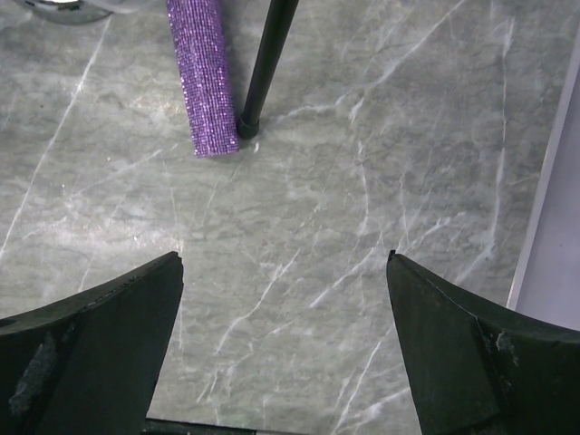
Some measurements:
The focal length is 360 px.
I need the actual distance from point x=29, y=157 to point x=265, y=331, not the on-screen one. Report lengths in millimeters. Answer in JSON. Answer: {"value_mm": 263}
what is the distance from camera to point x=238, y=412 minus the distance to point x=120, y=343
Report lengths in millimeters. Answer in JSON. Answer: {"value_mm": 259}
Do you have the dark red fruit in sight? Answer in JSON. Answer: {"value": false}
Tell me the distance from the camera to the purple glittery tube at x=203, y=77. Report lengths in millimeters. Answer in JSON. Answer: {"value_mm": 267}
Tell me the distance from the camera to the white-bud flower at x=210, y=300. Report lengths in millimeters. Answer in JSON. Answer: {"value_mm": null}
